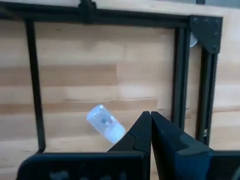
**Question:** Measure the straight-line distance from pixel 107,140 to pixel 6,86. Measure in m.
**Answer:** 0.183 m.

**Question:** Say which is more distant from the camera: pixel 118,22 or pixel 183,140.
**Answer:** Pixel 118,22.

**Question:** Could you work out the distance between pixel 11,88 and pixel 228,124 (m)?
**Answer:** 0.405 m.

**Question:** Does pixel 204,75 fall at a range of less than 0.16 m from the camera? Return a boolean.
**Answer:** False

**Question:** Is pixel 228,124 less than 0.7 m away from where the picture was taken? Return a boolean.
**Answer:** True

